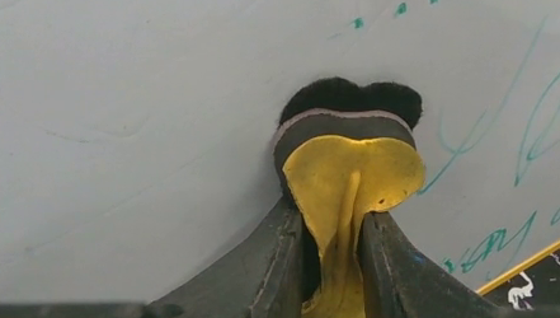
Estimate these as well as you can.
**Estimate how far the spot at pixel column 475, row 46 lies from the spot at pixel column 56, row 291 in the physical scene. (in centimeters) A rough figure will do.**
Somewhere around 12 cm.

**Compare the depth of the spot at pixel column 202, row 9 and the spot at pixel column 373, row 62; which is closer to the camera?**
the spot at pixel column 202, row 9

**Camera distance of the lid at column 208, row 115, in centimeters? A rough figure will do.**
I can't spot any lid.

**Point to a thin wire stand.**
I don't see the thin wire stand anywhere in the frame.

